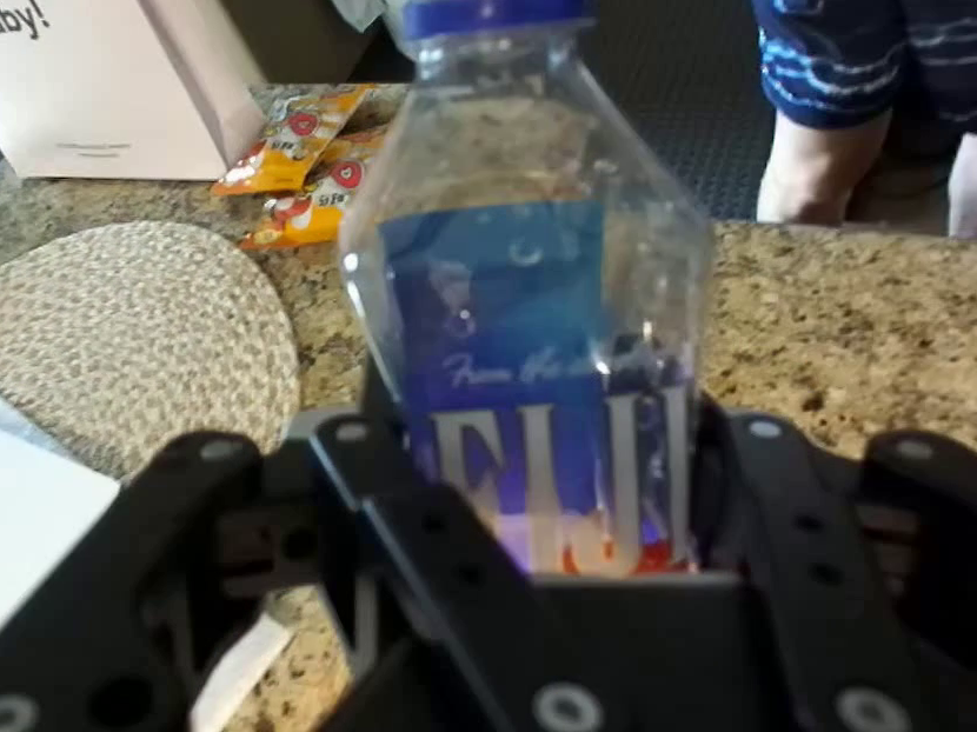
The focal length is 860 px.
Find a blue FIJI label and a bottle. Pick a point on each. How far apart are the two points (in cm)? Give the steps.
Blue FIJI label: pixel (540, 404), depth ≈ 13.0 cm
Bottle: pixel (525, 235), depth ≈ 12.7 cm
Difference across the image ≈ 2.5 cm
Depth difference = 13.0 - 12.7 = 0.3 cm
Distance = √(difference across the image² + depth difference²) = √(2.5² + 0.3²) = 2.5 cm
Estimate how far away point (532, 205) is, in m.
0.127
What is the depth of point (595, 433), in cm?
13.1
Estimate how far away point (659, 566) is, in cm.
13.6
